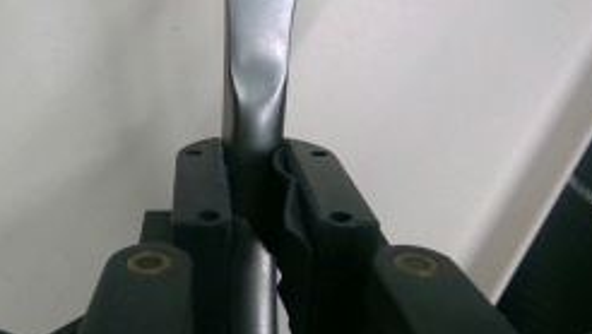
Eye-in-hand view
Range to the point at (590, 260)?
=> Approximately 8.1 inches.
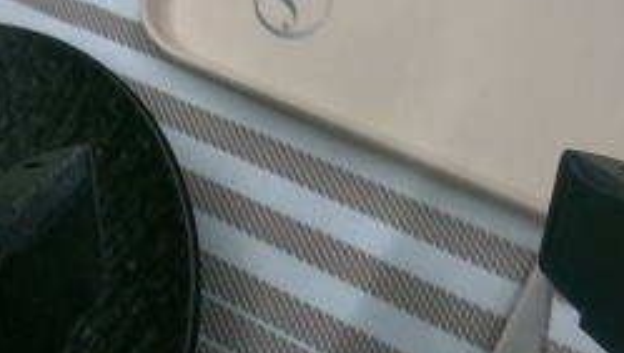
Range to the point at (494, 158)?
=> Approximately 6.8 inches.
